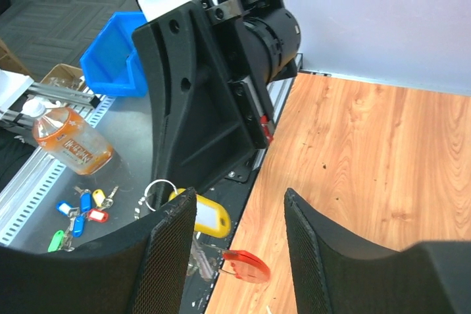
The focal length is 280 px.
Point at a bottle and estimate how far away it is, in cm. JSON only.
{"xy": [70, 141], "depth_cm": 57.3}
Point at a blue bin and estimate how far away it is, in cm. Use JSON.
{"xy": [116, 56], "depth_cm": 82.8}
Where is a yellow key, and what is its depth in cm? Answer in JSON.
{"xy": [208, 214], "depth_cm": 17.5}
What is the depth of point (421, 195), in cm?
53.0
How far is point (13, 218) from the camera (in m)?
0.643
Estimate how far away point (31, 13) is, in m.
2.935
